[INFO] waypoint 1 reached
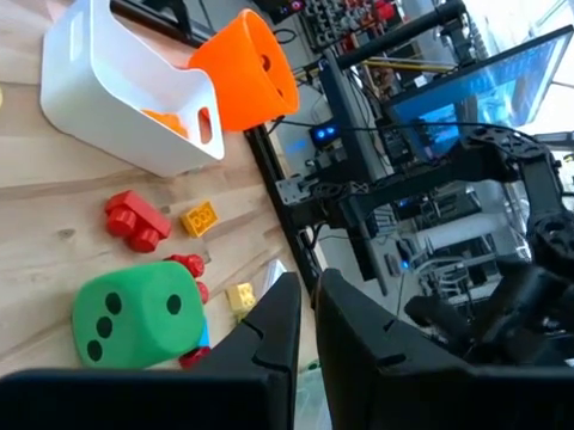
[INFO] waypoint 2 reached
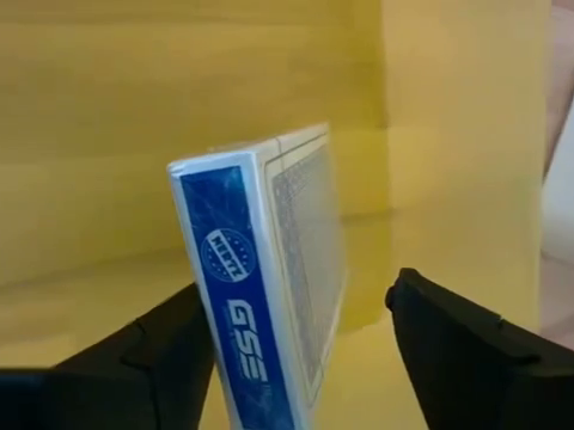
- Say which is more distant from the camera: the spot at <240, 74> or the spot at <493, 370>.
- The farther one is the spot at <240, 74>.
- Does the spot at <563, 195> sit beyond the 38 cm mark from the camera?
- Nope
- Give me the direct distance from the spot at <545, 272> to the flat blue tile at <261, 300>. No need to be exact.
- ~23 cm
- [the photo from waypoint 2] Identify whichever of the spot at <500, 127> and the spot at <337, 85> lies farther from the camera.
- The spot at <500, 127>, I'd say.
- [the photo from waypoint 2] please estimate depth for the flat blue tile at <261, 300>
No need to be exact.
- Looks like 8 cm.
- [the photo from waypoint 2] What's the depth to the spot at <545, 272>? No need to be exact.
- Estimated at 24 cm.
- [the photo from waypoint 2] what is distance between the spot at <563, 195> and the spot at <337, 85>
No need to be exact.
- It comes to 14 cm.
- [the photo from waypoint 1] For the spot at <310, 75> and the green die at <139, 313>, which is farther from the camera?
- The spot at <310, 75> sits farther back.
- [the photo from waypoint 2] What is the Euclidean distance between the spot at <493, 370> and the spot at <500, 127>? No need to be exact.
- 17 cm
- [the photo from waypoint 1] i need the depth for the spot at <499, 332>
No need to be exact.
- Roughly 40 cm.
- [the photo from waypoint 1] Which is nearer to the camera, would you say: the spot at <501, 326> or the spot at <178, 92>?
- The spot at <501, 326> is nearer the lens.
